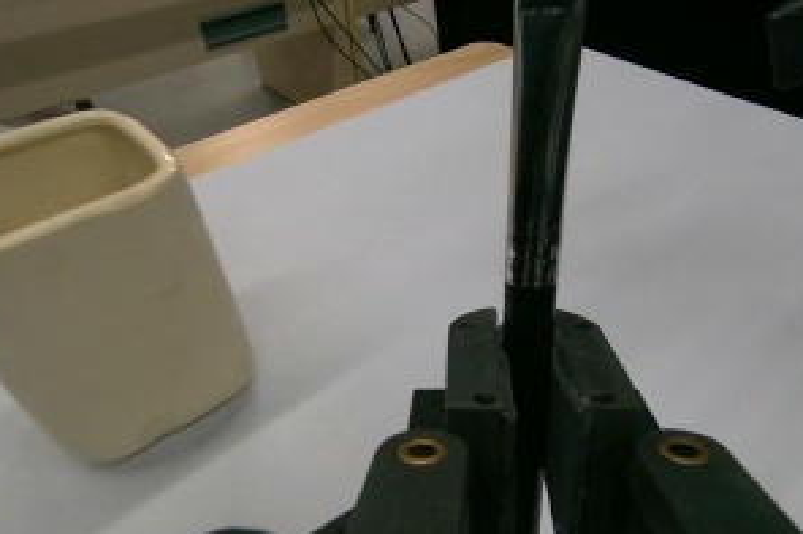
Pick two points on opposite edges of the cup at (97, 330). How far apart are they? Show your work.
Actual size: about 12.5 cm
Opposite edges: (1, 137), (152, 440)
Size in the image = sqrt((152 - 1)^2 + (440 - 137)^2) = 339 px
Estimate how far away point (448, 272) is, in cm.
31.9
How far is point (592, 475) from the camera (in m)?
0.08
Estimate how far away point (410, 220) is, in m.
0.35
